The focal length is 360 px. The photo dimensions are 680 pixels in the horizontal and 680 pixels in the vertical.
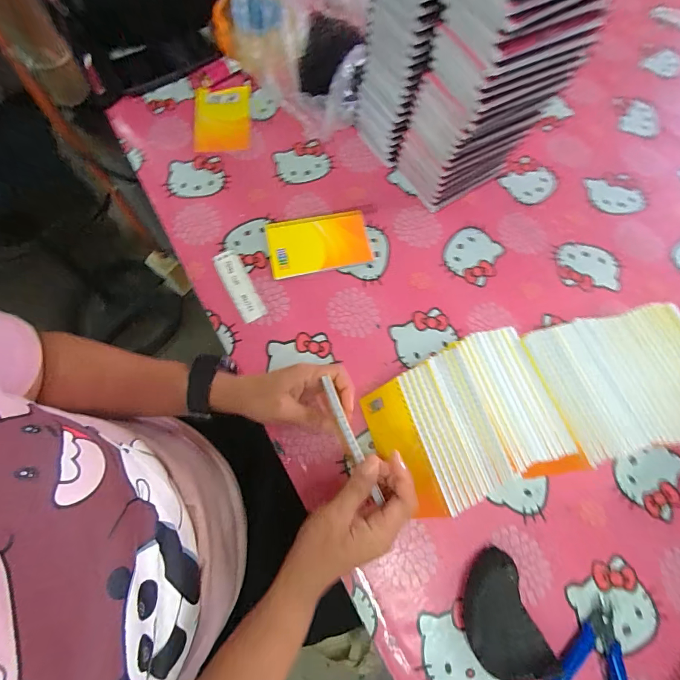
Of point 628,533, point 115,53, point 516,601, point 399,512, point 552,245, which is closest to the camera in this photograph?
point 399,512

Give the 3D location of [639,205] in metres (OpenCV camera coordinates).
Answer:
(0.430, -0.194, 0.520)

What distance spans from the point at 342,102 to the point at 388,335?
362mm

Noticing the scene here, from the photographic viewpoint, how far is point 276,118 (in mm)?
551

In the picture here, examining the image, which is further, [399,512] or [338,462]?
[338,462]

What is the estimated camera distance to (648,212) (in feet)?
1.69

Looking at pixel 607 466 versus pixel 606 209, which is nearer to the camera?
pixel 607 466

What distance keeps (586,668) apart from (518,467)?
0.20 metres

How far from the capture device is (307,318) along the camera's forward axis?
45.1 centimetres

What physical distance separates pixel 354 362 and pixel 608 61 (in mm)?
691

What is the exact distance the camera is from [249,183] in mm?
519

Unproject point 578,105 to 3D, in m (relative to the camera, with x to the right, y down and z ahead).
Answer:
(0.390, -0.384, 0.592)

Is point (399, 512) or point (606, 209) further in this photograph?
point (606, 209)

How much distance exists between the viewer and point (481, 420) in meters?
0.34

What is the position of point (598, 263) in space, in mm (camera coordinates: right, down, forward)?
(347, -102, 485)

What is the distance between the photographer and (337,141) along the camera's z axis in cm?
54.3

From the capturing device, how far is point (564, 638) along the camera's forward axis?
0.34m

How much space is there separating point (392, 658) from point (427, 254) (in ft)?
1.45

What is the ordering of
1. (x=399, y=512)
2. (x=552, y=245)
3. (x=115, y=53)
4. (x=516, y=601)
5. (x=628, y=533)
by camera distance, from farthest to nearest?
(x=115, y=53)
(x=552, y=245)
(x=628, y=533)
(x=516, y=601)
(x=399, y=512)

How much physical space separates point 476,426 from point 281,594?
0.22m

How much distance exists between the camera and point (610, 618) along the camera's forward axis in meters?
0.34

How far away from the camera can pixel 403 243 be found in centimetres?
49.3

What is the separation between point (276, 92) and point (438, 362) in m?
0.49
